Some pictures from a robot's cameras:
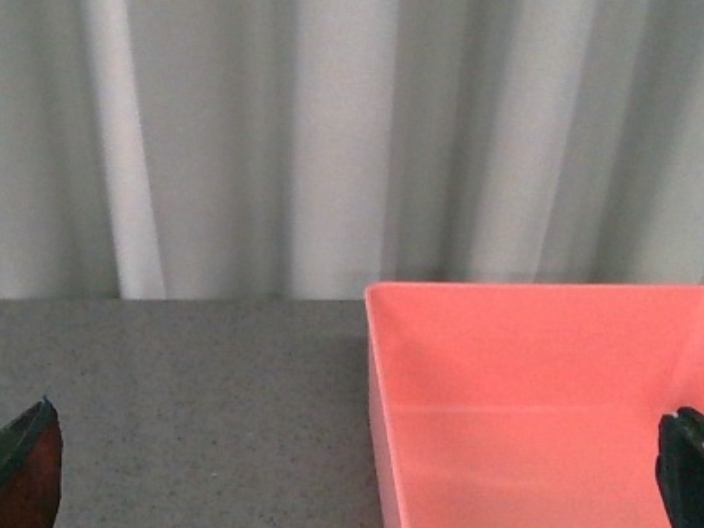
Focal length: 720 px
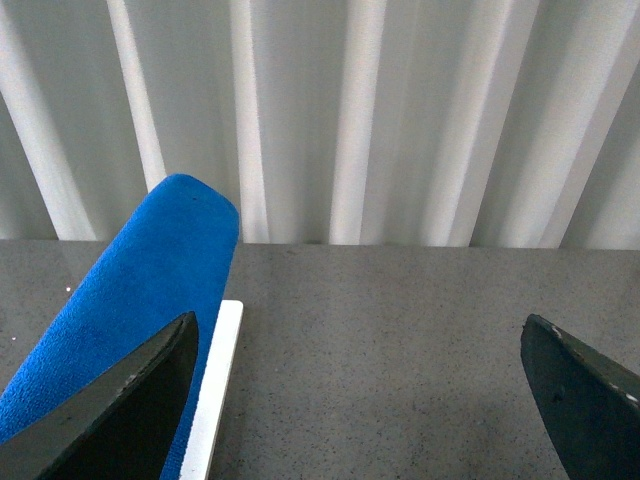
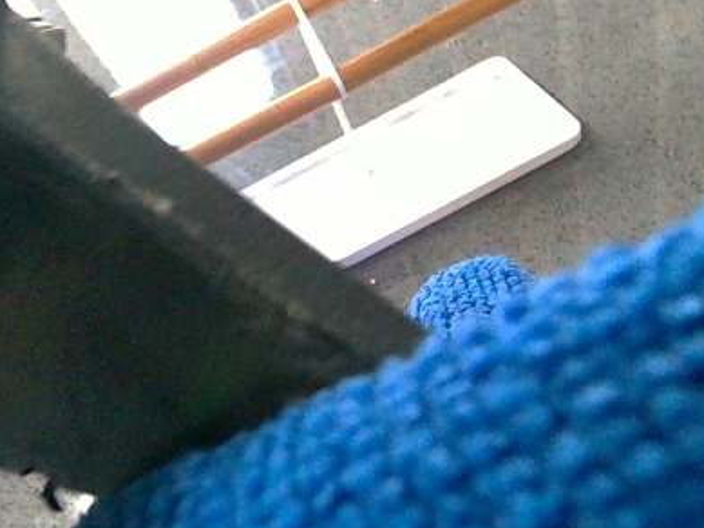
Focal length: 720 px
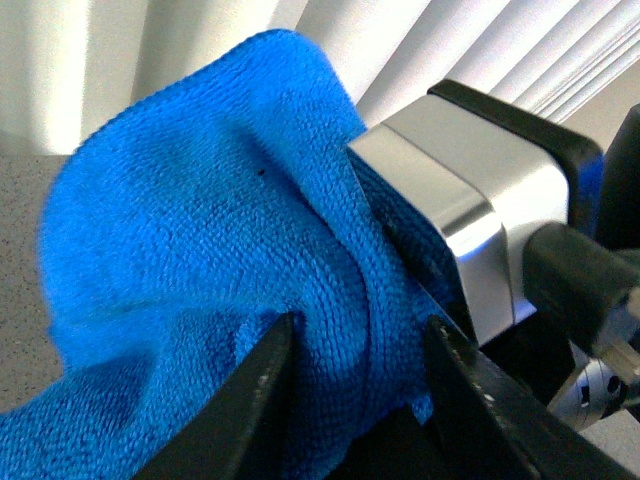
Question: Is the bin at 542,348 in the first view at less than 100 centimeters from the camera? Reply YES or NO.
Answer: YES

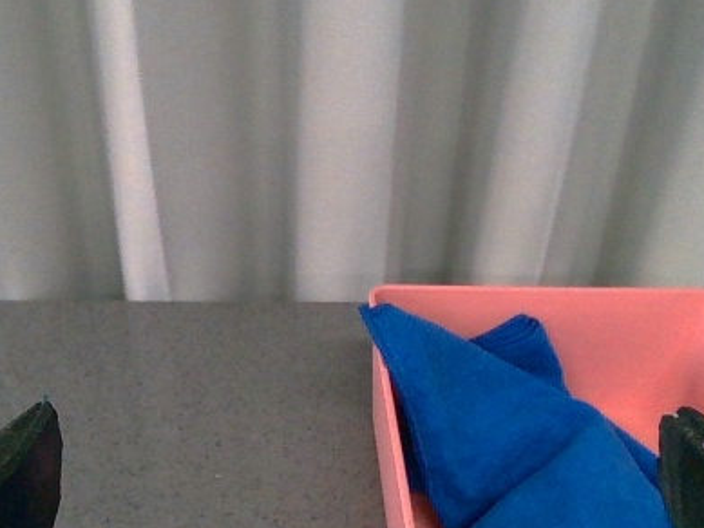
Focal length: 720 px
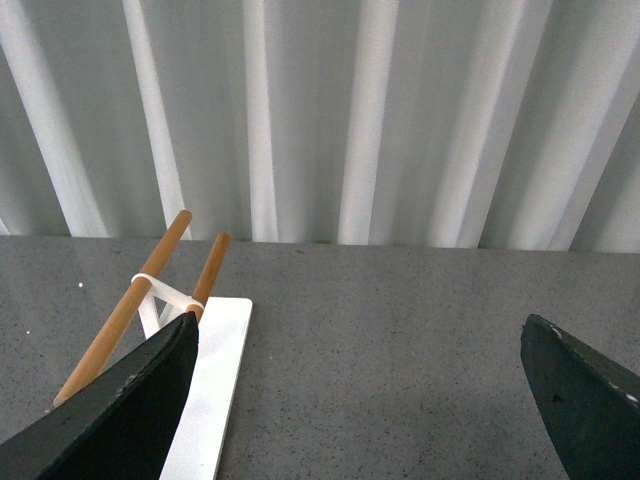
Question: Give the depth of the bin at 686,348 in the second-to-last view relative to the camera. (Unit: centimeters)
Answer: From where the picture was taken, the bin at 686,348 in the second-to-last view is about 54.1 centimeters away.

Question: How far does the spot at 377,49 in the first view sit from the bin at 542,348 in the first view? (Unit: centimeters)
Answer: The distance separating the bin at 542,348 in the first view and the spot at 377,49 in the first view is roughly 25.7 centimeters.

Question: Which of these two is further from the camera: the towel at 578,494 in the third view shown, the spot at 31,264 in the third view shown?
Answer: Between the towel at 578,494 in the third view shown and the spot at 31,264 in the third view shown, the greater distance from the camera belongs to the spot at 31,264 in the third view shown.

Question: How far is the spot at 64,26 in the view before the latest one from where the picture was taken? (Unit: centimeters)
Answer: From the lens, the spot at 64,26 in the view before the latest one is about 56.4 centimeters away.

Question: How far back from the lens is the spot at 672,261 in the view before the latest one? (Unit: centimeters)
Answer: The camera sees the spot at 672,261 in the view before the latest one at a depth of 67.8 centimeters.

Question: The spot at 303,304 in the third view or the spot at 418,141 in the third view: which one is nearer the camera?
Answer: The spot at 303,304 in the third view and the spot at 418,141 in the third view differ in depth, and the closer of them is the spot at 303,304 in the third view.

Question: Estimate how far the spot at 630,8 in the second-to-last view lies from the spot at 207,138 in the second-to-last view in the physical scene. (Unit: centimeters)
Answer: The distance of the spot at 207,138 in the second-to-last view from the spot at 630,8 in the second-to-last view is about 34.8 centimeters.

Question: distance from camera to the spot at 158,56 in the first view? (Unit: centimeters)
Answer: The spot at 158,56 in the first view sits 54.3 centimeters from the camera.

